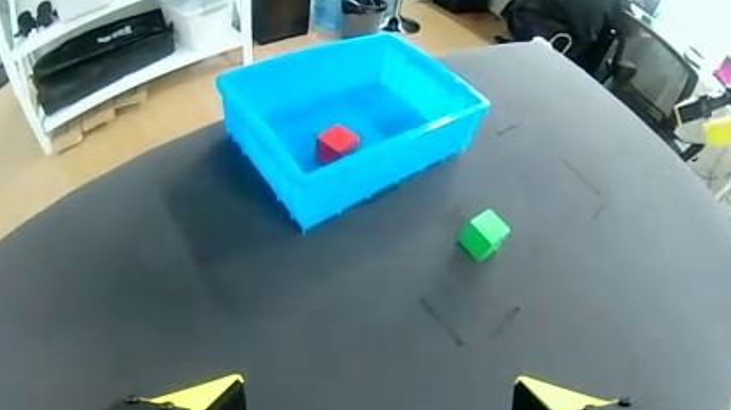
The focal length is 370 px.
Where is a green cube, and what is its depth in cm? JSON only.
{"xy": [482, 235], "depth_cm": 30.7}
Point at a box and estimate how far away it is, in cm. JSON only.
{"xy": [328, 186], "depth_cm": 28.0}
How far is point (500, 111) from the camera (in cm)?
47.3
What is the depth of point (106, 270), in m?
0.259
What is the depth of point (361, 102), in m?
0.417
